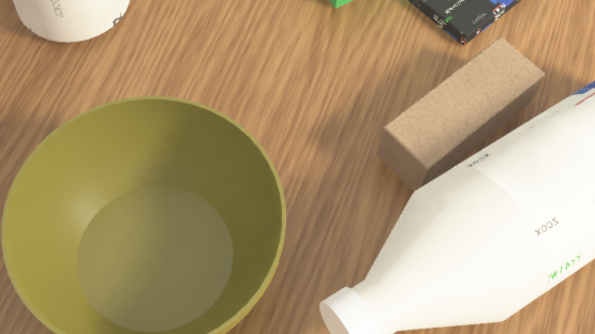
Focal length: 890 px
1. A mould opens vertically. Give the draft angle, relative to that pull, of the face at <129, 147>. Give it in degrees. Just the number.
31
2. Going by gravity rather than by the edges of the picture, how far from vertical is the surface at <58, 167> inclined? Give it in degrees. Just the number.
21
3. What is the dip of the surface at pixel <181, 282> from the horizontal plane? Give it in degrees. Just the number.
0
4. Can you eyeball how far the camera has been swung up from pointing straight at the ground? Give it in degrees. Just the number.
28
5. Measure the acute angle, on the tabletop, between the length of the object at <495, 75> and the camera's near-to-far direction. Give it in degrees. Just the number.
44
